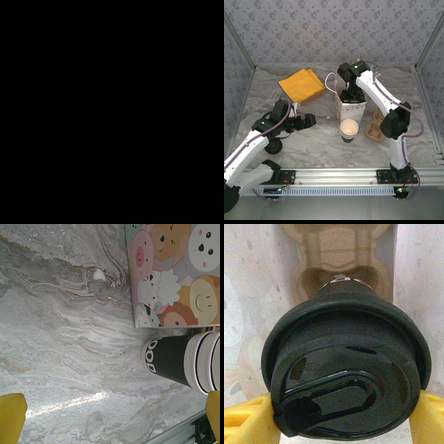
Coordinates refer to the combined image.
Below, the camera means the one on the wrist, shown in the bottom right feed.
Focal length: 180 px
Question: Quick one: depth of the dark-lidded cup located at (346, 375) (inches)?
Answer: ~3 inches.

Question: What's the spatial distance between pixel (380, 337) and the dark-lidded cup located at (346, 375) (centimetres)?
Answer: ~2 centimetres.

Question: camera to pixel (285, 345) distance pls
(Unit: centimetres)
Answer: ~8 centimetres.

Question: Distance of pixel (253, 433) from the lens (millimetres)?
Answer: ~66 millimetres.

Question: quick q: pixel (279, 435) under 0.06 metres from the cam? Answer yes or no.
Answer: No.

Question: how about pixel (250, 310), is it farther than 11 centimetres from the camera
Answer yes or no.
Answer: Yes.

